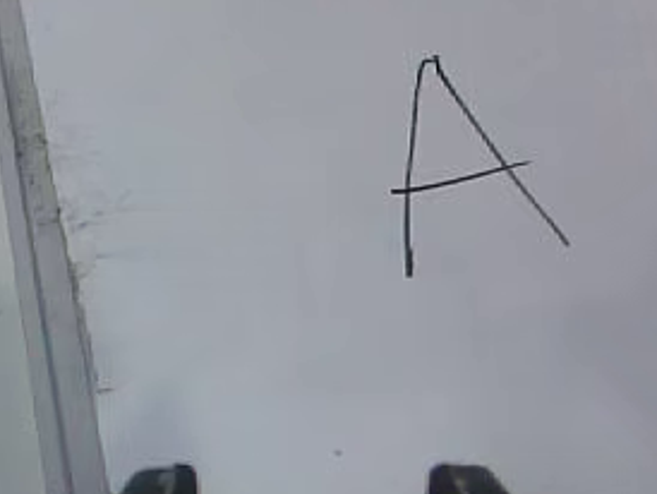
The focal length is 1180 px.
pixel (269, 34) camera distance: 469 millimetres
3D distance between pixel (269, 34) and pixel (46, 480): 204 millimetres
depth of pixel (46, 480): 350 millimetres
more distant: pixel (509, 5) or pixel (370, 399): pixel (509, 5)
